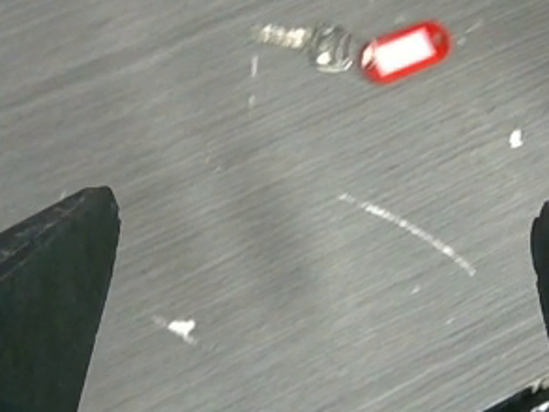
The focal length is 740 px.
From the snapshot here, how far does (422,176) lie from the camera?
0.364 metres

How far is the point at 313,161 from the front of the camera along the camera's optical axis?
14.14 inches

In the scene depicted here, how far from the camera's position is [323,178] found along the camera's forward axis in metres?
0.360

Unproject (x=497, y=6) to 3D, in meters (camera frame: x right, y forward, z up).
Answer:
(0.116, 0.366, 0.104)

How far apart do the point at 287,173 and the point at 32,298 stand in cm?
25.1

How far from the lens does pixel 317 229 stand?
360mm

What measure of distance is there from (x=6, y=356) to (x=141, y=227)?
9.84 inches

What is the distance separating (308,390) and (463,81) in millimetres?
170

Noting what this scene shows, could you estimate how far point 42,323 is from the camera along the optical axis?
116 mm

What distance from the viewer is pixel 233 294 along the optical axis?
35.6cm

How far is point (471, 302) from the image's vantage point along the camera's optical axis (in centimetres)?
36.6

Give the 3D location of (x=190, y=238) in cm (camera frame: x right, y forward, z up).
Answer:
(-3.9, 35.5, -1.5)

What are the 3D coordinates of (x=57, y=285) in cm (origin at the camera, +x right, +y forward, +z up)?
(-3.4, 12.1, -1.2)

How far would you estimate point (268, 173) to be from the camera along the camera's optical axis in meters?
0.358

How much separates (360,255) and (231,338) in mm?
73

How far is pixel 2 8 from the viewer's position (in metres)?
0.347

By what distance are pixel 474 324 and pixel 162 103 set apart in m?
0.188
